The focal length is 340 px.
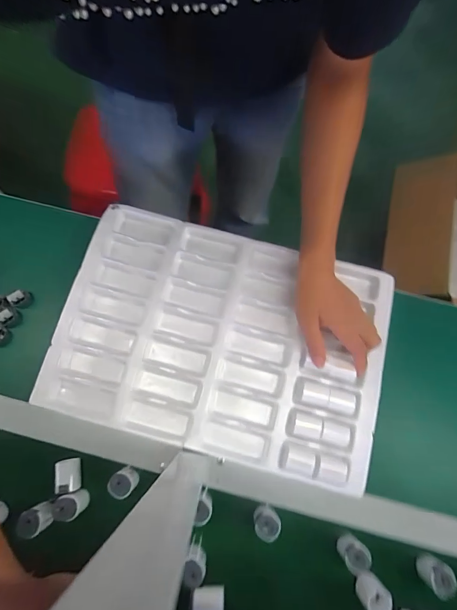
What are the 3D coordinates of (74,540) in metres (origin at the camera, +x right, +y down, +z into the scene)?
(-0.196, 0.299, 0.433)

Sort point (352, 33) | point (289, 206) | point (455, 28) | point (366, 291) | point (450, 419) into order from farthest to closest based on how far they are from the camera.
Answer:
1. point (455, 28)
2. point (289, 206)
3. point (450, 419)
4. point (366, 291)
5. point (352, 33)

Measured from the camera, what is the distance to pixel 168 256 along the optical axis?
51.7 cm

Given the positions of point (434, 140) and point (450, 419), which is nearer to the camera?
point (450, 419)

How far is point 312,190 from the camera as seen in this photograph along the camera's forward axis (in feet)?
1.516

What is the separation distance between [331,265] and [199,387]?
25.3 centimetres

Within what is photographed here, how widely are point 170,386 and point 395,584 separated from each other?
0.402 m

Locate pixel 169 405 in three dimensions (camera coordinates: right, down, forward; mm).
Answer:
(-81, 138, 467)

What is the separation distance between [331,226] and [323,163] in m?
0.082

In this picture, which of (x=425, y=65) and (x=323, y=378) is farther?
(x=425, y=65)

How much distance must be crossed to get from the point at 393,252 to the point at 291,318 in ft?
2.267

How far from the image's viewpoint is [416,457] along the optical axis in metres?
0.680

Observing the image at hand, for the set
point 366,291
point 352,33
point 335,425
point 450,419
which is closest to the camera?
point 352,33

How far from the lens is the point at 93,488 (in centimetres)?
46.1

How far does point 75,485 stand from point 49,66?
3.008ft

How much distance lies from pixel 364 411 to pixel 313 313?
0.152 metres

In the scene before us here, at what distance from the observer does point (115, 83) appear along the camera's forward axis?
45.8cm

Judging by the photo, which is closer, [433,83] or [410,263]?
[410,263]

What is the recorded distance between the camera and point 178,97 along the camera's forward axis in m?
0.476

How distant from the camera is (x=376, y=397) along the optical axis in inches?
18.54

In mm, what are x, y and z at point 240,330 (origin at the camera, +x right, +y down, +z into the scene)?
(18, 38, 514)

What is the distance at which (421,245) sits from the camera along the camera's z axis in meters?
0.979

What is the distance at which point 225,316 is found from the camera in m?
0.495
